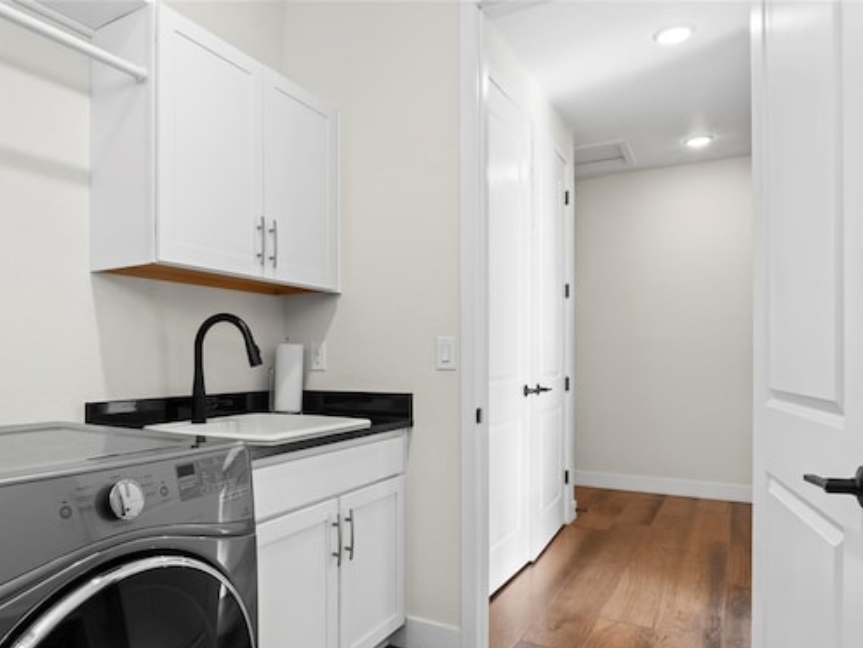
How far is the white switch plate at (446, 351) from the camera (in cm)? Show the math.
Opposite edges: (445, 335), (445, 371)
Real size ≈ 12.2 cm
Size in the image = 371 − 335 = 36 px
Focal length ≈ 630 px
Depth = focal length × real size / size in the image = 630 × 12.2 / 36 = 213.5 cm
